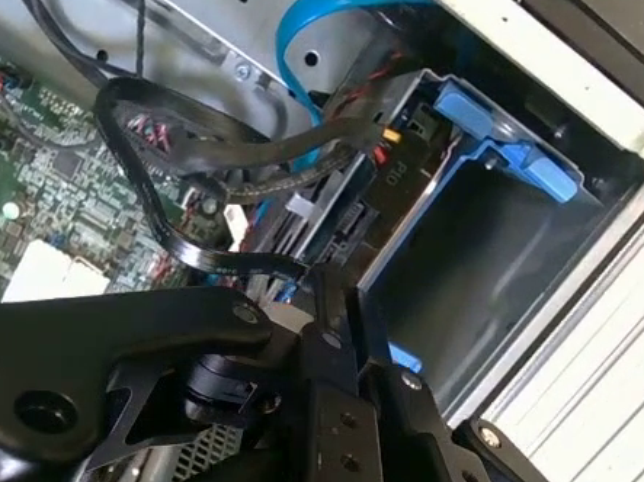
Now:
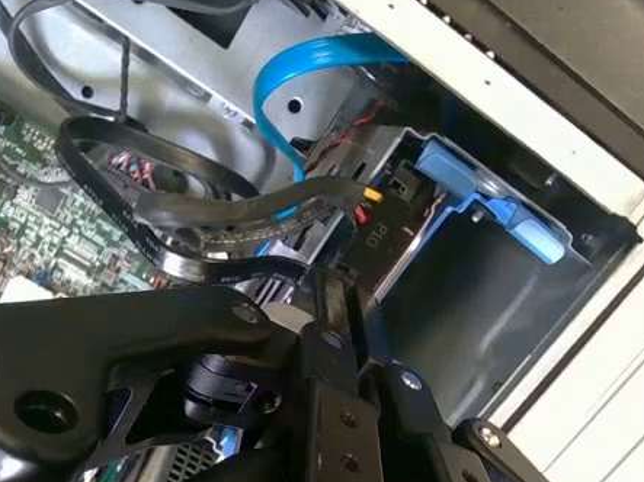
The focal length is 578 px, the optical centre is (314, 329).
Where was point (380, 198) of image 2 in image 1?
[399, 138]
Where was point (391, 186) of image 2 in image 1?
[410, 128]
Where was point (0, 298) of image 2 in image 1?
[19, 264]
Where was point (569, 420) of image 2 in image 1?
[575, 382]
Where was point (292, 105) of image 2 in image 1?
[309, 58]
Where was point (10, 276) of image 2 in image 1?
[29, 240]
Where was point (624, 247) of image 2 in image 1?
[634, 185]
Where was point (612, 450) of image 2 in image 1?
[618, 412]
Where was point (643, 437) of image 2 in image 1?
out of view
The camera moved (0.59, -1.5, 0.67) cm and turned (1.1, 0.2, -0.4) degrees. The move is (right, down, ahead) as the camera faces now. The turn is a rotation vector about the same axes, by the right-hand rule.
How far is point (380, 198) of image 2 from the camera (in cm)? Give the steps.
In image 1: (399, 138)
Lens distortion: small
With the camera's turn undone = (399, 138) rotated by (-1.1, -0.2, 0.4) degrees = (398, 151)
Shift in y = 151 − 198 = -47 px
Pixels from centre = 151 − 329 = -178 px
Depth = (focal length × move down − pixels from centre × move ahead) / shift = (578 × (-1.5) − (-178) × 0.67) / (-47) = (-867 − (-119.26)) / (-47) = -747.74 / (-47) = 15.9 cm
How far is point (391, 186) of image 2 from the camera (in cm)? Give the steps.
In image 1: (410, 128)
Lens distortion: small
With the camera's turn undone = (410, 128) rotated by (-1.1, -0.2, 0.4) degrees = (409, 141)
Shift in y = 141 − 186 = -45 px
Pixels from centre = 141 − 329 = -188 px
Depth = (focal length × move down − pixels from centre × move ahead) / shift = (578 × (-1.5) − (-188) × 0.67) / (-45) = (-867 − (-125.96)) / (-45) = -741.04 / (-45) = 16.5 cm
